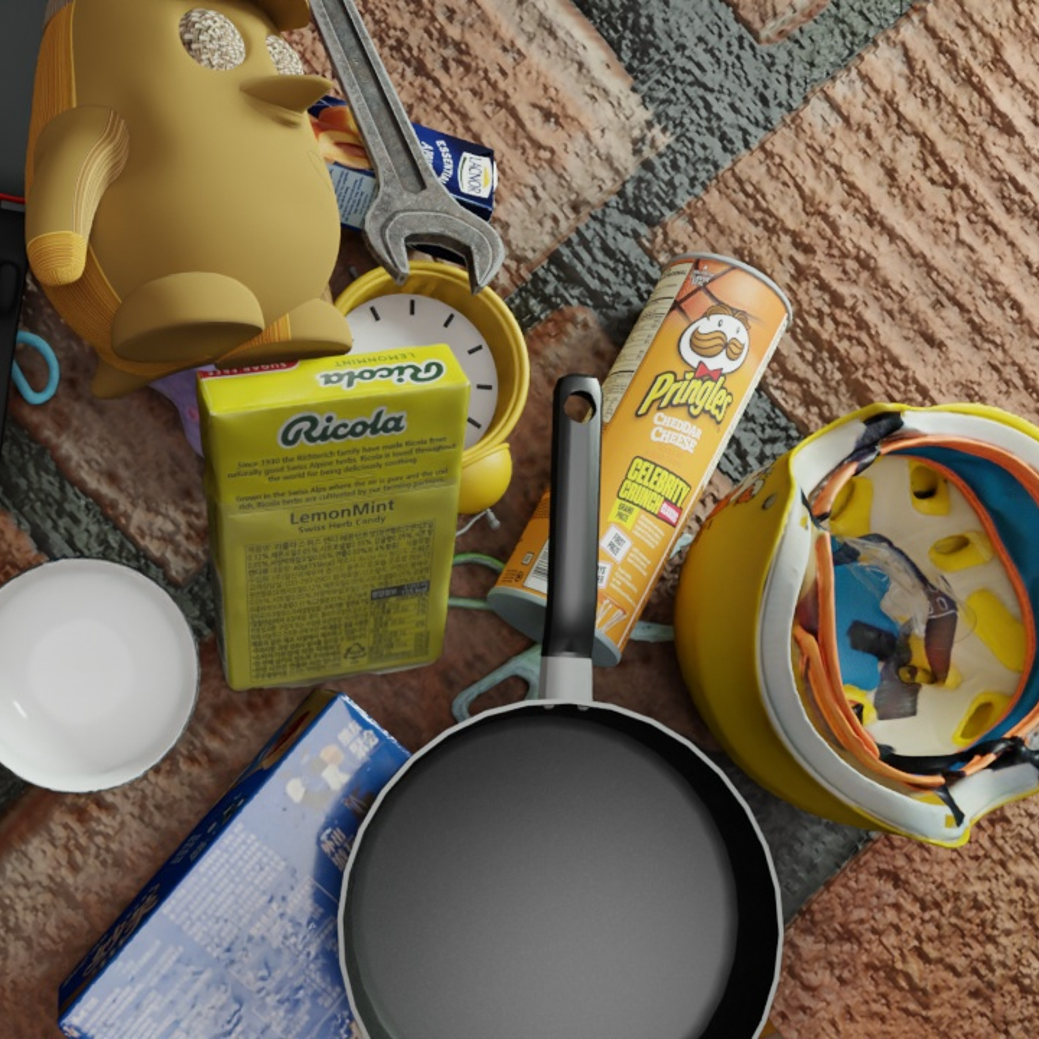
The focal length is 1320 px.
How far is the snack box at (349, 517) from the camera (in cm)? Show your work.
Edges: (333, 356), (331, 680)
Real size parallel to the image plane ≈ 15.9 cm
Size in the image = √((333 − 331)² + (680 − 356)²) = 324 px
Depth = focal length × real size ÷ size in the image = 1320 × 15.9 ÷ 324 = 64.8 cm
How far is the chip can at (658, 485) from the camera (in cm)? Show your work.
Edges: (731, 258), (538, 639)
Real size parallel to the image plane ≈ 22.7 cm
Size in the image = √((731 − 538)² + (639 − 258)²) = 427 px
Depth = focal length × real size ÷ size in the image = 1320 × 22.7 ÷ 427 = 70.2 cm
